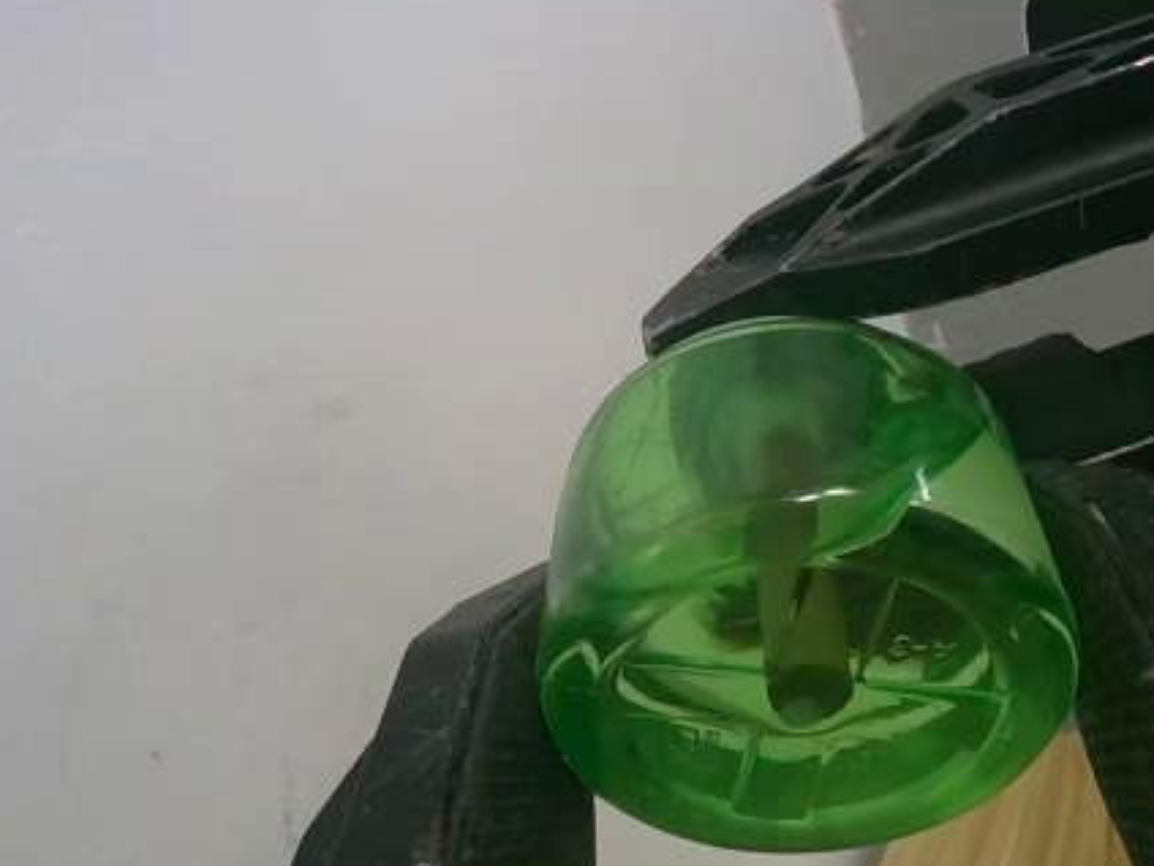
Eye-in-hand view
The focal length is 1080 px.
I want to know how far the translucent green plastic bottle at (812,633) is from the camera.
8.3 centimetres.
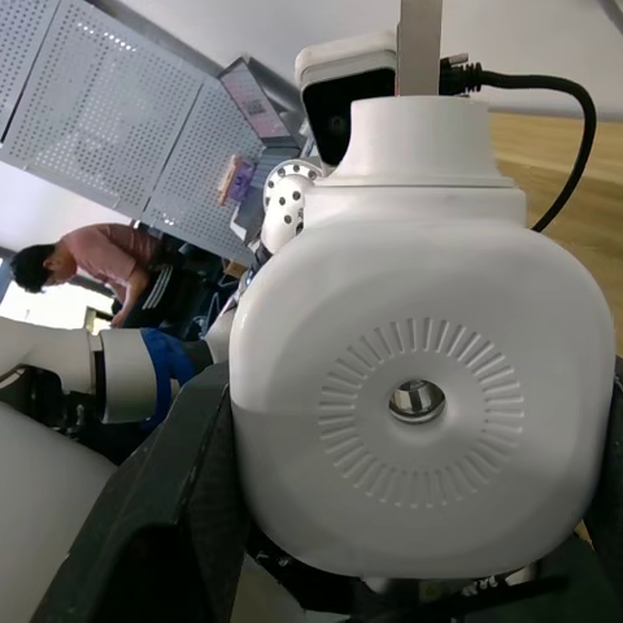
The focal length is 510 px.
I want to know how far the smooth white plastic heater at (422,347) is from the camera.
7.1 centimetres.
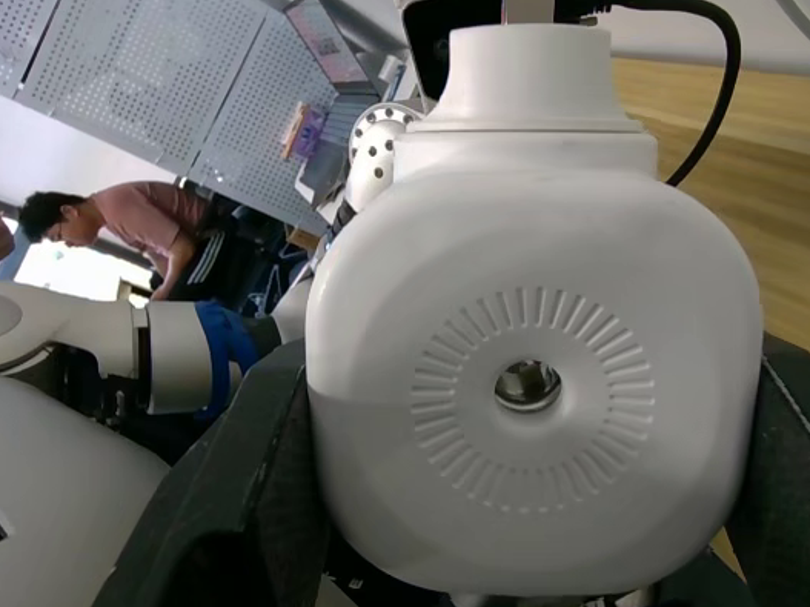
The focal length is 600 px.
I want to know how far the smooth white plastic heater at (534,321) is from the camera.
7.1 centimetres.
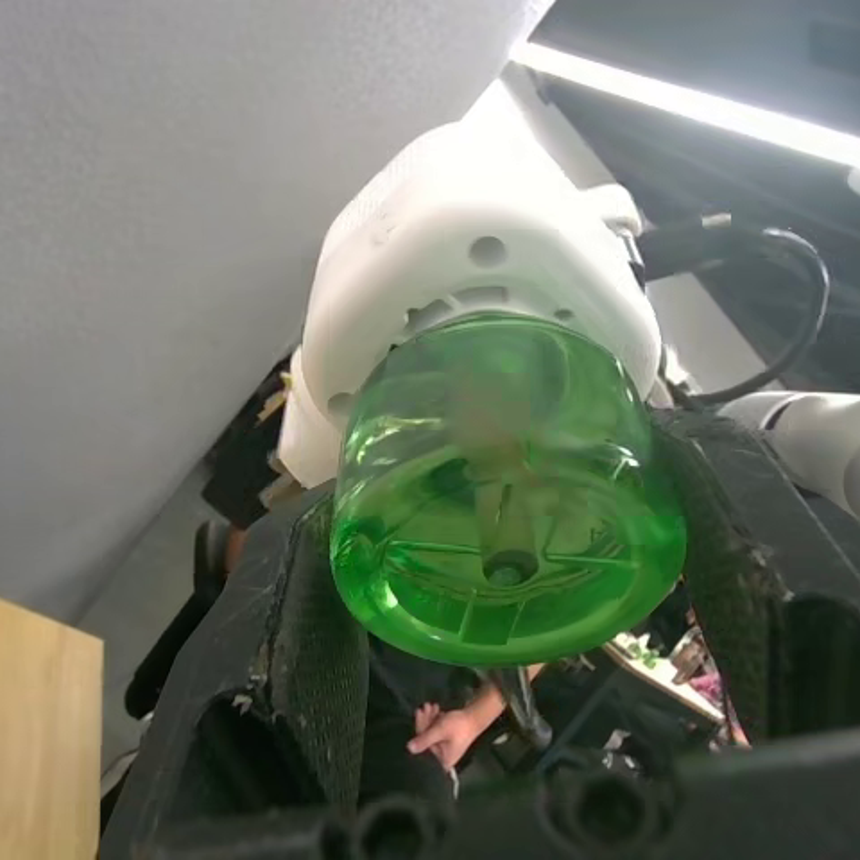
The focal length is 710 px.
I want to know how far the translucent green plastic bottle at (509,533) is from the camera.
8.9 centimetres.
